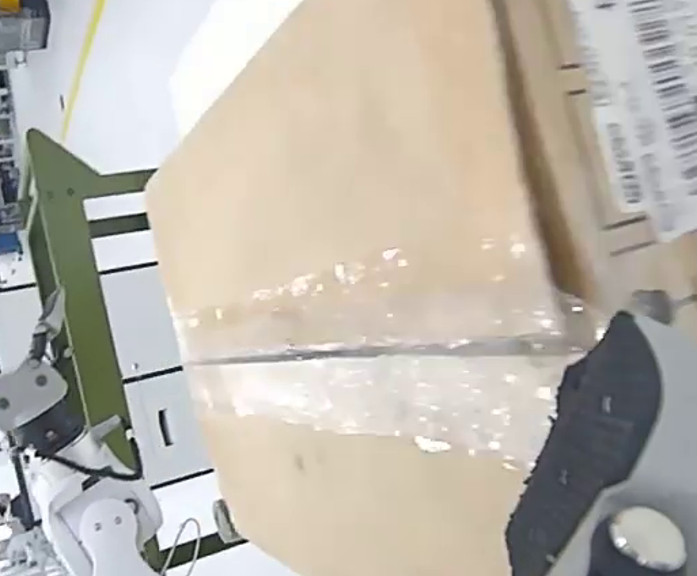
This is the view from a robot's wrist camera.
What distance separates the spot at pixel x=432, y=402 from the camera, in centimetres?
20.2 cm, roughly.
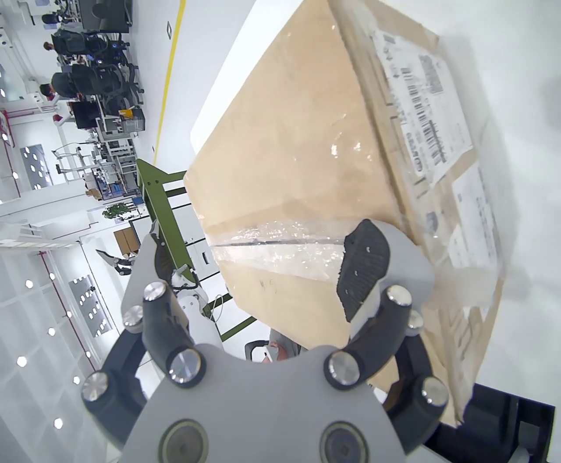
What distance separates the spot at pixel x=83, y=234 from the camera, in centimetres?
575.6 cm, roughly.
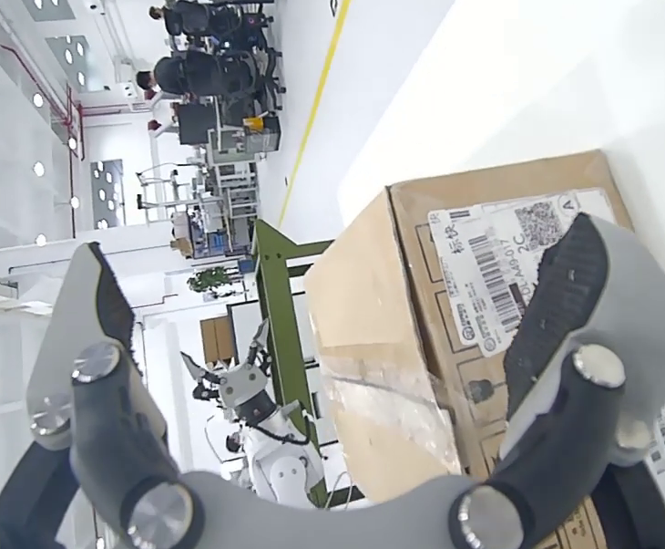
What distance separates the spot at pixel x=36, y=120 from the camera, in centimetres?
632.4 cm, roughly.
